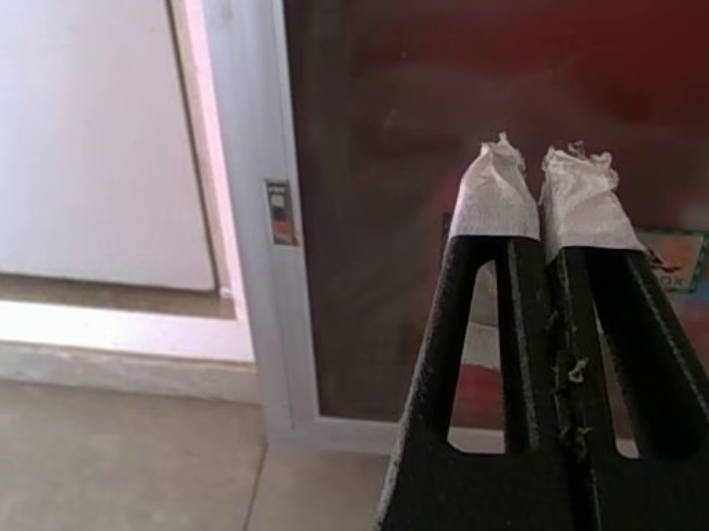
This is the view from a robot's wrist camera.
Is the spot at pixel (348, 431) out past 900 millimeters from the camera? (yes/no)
yes
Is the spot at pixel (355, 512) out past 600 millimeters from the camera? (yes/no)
yes
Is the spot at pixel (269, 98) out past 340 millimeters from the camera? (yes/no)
yes
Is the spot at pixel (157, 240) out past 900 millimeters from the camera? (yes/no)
yes
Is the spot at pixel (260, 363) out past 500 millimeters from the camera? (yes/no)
yes
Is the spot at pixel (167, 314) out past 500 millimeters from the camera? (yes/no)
yes
